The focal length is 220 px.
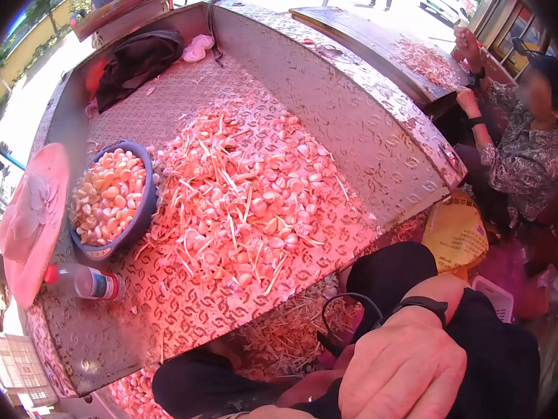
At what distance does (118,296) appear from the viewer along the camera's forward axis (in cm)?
36.1

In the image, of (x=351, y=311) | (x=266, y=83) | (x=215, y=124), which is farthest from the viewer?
(x=351, y=311)

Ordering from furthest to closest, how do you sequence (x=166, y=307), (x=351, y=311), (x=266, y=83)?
(x=351, y=311), (x=266, y=83), (x=166, y=307)

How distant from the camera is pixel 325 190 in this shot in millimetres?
459

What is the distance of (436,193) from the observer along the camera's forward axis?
27.1 cm

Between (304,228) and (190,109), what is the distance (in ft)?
1.661

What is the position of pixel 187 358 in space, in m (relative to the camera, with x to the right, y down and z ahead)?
(-0.256, 0.412, 0.450)

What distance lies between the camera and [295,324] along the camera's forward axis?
0.617 metres

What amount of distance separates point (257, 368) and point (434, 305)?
28.03 inches

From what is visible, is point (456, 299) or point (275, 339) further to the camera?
point (275, 339)

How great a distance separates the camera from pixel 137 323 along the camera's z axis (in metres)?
0.362

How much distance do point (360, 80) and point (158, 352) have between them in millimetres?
680

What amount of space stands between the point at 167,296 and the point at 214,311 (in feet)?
0.366

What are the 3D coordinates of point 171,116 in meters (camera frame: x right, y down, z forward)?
(-0.339, -0.299, 0.574)

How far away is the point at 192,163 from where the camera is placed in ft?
1.425

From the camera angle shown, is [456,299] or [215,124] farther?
[215,124]

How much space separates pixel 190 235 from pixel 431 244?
2.430 ft

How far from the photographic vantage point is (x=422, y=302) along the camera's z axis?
0.165 meters

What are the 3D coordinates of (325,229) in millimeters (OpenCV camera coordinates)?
(99, 41, 447)

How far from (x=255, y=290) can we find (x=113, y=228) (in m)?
0.323

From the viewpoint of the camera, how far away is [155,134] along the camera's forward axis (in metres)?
0.546

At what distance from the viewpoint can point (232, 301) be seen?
1.280 ft

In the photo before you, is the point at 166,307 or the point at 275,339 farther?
the point at 275,339
